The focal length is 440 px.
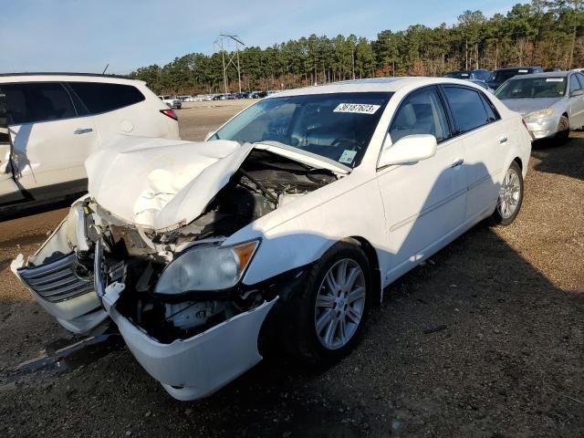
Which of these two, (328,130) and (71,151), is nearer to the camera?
(328,130)

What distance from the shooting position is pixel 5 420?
7.95ft

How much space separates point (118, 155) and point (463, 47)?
88.7 m

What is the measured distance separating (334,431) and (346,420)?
0.10 m

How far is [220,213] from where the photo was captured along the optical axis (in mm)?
2559

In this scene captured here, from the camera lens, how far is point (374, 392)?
2420 mm

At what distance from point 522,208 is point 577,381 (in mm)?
3339

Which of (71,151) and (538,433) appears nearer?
(538,433)

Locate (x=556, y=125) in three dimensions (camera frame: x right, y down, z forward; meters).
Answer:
(5.29, -1.87, 8.76)

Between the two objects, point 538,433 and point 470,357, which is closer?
point 538,433

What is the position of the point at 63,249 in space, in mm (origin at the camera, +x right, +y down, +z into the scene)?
(-1628, 218, 3115)

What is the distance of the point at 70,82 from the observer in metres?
5.92

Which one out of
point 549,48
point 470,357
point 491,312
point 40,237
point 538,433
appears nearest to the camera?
point 538,433

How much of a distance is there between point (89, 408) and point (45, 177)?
390 centimetres

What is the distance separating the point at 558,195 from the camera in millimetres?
5680

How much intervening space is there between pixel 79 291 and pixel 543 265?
3667 millimetres

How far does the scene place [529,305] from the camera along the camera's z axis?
3.20m

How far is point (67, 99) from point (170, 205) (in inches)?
173

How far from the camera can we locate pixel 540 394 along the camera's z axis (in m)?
2.32

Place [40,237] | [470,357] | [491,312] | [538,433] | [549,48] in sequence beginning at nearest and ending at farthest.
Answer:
[538,433] → [470,357] → [491,312] → [40,237] → [549,48]

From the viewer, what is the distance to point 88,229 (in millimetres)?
2840

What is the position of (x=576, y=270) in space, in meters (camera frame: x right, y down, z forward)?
(2.39, 0.43, 3.67)

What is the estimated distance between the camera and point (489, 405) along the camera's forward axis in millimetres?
2271
